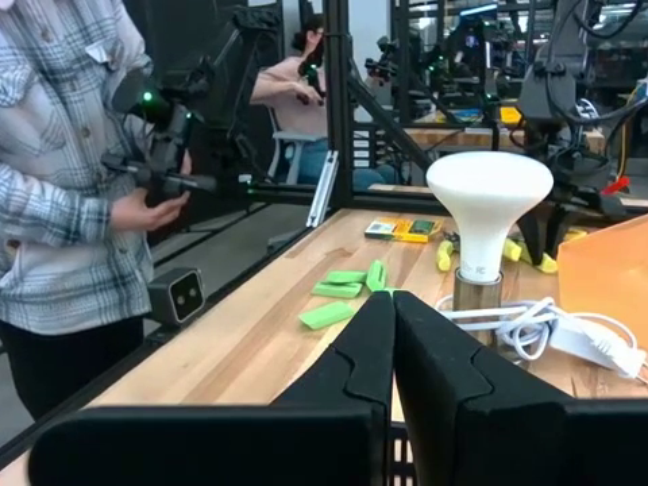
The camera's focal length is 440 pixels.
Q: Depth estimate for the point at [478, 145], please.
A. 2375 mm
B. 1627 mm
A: B
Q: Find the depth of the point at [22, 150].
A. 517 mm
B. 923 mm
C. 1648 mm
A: A
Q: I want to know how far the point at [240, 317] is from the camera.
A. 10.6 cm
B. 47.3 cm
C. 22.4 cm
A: B
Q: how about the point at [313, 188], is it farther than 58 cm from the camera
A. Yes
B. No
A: A
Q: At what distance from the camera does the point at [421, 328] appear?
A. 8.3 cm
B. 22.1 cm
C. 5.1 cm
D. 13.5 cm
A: A
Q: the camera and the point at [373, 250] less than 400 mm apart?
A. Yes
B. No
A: B
